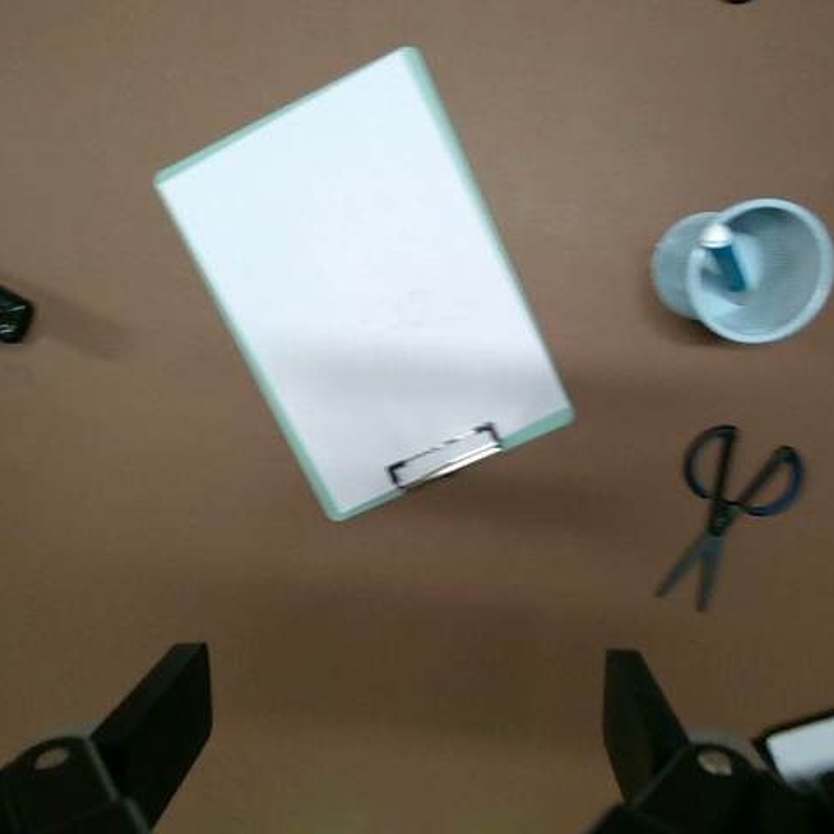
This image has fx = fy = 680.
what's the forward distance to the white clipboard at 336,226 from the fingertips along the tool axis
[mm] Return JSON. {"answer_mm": 376}
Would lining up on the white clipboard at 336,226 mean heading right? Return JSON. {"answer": false}
